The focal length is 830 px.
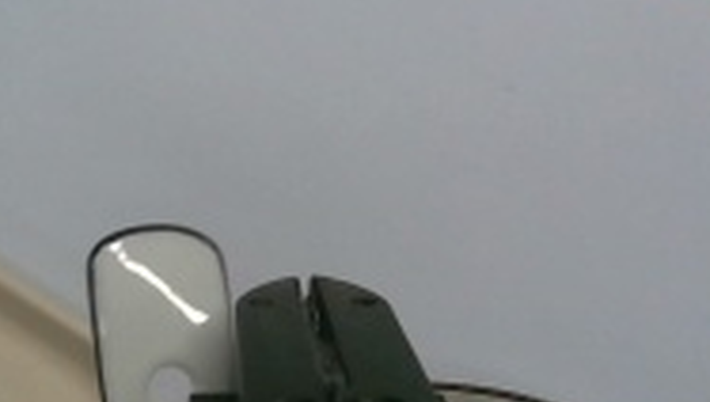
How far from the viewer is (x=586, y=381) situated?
210 mm

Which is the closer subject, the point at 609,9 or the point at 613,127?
the point at 613,127

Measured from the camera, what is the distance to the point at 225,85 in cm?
25.3

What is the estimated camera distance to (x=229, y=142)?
0.784ft

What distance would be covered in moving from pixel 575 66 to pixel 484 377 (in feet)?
0.397

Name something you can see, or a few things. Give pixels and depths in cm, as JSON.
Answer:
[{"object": "white spoon handle", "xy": [153, 331], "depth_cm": 10.6}, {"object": "table cover", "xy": [381, 54], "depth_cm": 27.2}]

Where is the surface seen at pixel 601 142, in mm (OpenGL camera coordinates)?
(72, 17, -263)

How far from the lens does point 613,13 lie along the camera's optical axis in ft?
0.994

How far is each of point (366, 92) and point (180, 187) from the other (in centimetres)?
6.8

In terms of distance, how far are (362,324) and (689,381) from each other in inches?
5.60

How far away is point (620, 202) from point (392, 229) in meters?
0.068

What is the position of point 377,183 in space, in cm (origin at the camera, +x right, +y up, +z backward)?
(0.6, 0.4, -23.8)

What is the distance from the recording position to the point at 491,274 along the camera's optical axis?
0.225 m

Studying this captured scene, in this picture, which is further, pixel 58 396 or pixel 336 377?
pixel 58 396

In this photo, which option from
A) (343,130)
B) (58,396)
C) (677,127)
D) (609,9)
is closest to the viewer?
(58,396)

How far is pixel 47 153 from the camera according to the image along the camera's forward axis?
225 mm

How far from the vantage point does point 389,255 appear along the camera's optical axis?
22.3 centimetres

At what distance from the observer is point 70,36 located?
256mm
